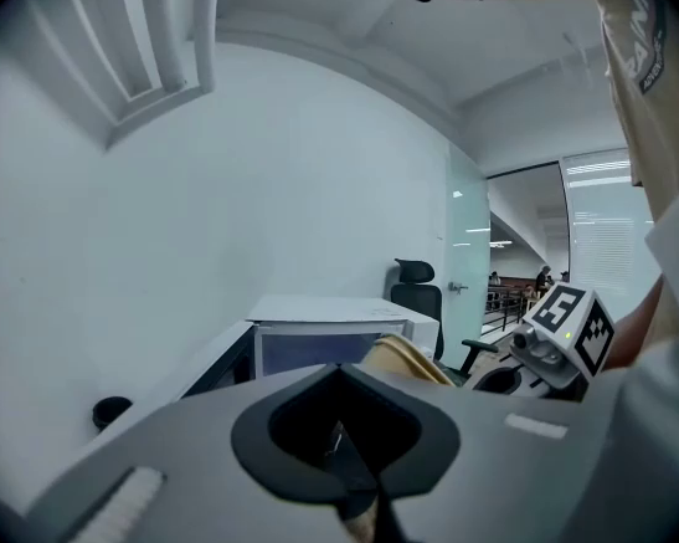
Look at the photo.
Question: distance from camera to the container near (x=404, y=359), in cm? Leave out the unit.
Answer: 18.0

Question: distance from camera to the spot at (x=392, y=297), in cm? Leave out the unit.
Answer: 103.1

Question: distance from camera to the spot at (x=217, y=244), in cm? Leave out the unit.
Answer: 79.5

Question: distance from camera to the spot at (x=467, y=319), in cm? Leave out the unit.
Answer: 162.3

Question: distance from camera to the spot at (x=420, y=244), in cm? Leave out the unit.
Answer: 138.6

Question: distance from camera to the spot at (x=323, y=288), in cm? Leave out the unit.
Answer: 104.8

